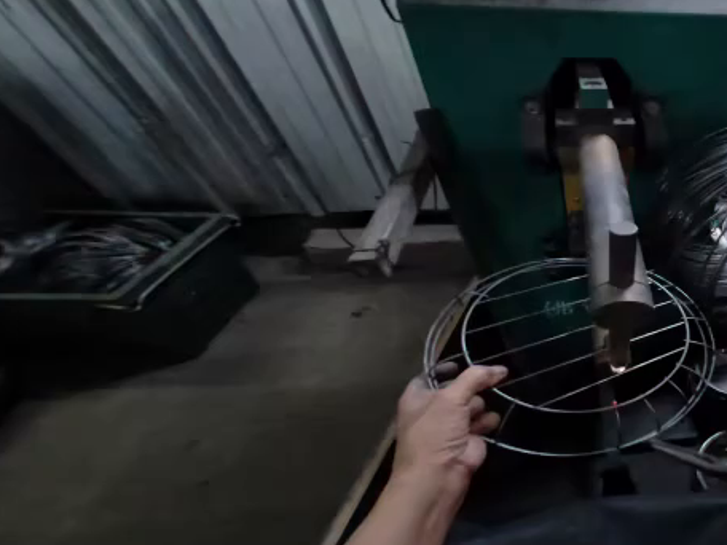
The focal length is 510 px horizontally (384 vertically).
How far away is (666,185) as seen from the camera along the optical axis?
0.529 metres

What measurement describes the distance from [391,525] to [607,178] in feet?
1.155

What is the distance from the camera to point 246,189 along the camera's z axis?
1656 millimetres

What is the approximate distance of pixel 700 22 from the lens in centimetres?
42.0

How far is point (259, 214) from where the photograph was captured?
1736mm

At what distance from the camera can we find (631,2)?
0.436 m

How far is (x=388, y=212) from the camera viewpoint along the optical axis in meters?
0.547

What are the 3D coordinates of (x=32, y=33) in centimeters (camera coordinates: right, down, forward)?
(-53.3, -59.2, 138.2)

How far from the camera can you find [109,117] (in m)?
1.541

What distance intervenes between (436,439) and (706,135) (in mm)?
487

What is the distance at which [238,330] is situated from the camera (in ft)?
5.642

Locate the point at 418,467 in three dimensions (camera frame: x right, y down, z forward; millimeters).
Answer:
(32, 166, 365)

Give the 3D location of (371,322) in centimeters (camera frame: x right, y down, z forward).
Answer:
(1.9, 17.2, 154.3)

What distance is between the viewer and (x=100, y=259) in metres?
1.575
